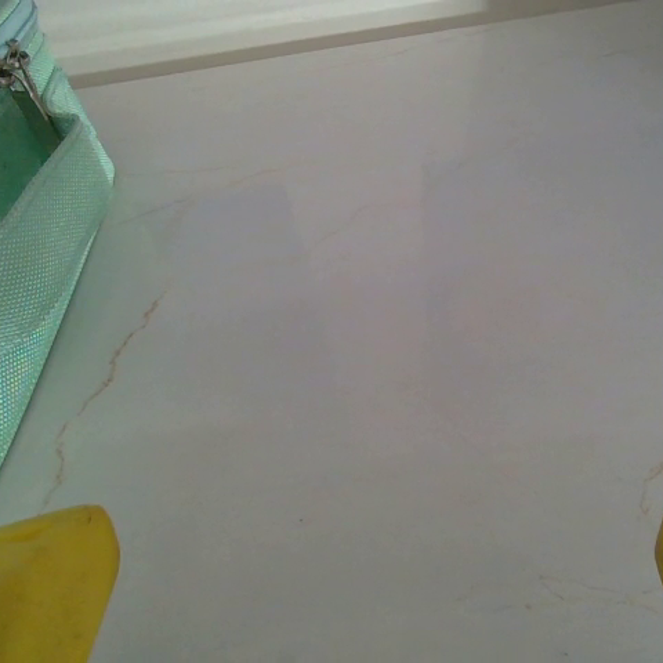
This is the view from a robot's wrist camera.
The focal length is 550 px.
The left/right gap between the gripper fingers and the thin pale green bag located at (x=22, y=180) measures 13.0 cm left.
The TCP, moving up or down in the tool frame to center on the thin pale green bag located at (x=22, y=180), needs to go 3.7 cm up.
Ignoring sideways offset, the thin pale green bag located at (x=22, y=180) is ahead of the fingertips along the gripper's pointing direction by 12.8 cm.
